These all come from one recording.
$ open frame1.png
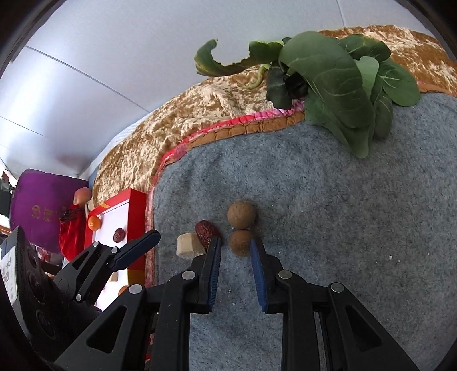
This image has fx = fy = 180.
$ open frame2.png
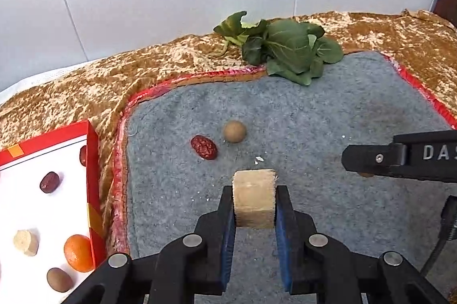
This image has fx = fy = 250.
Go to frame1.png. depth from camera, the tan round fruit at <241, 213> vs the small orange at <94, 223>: closer
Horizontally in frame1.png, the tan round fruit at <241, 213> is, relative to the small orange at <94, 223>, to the right.
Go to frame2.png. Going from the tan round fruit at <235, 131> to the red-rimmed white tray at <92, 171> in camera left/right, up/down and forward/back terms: 14.8 centimeters left, 4.2 centimeters down and 4.0 centimeters back.
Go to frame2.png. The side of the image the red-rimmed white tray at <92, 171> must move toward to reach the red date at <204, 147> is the right.
